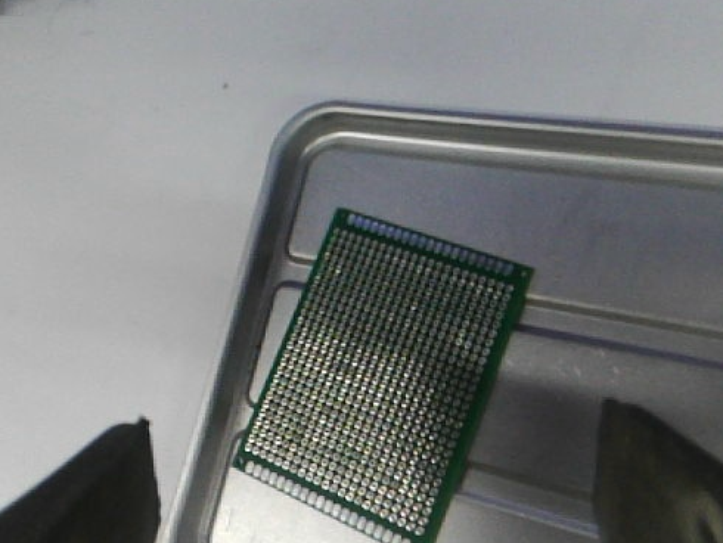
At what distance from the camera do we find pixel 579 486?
180 millimetres

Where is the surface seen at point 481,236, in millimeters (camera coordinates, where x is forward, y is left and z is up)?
(203, -34, 10)

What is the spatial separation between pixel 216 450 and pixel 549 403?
9.5 centimetres

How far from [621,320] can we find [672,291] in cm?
1.4

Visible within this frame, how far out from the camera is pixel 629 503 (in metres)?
0.103

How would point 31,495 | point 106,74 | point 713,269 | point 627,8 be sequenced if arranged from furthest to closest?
1. point 106,74
2. point 627,8
3. point 713,269
4. point 31,495

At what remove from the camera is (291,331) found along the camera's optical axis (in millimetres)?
213

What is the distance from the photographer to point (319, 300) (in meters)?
0.213

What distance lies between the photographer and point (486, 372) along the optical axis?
0.634 ft

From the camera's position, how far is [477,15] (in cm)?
22.4

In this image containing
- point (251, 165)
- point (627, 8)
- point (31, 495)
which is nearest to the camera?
point (31, 495)

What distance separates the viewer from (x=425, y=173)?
0.699 feet

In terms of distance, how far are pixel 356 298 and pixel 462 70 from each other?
0.077m

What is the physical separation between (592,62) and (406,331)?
0.306 ft

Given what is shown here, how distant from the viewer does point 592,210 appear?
19.6 cm

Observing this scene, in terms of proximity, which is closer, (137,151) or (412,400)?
(412,400)

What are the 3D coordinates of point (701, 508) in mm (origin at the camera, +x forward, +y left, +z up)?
(84, -39, -27)

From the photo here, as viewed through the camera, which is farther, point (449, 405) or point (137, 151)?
point (137, 151)

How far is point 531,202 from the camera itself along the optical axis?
20.1cm

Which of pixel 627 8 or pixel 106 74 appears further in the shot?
pixel 106 74

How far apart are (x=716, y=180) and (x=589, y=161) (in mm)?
32

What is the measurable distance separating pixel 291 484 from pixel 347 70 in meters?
0.129

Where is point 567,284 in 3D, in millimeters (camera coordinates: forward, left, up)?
(193, -55, -3)
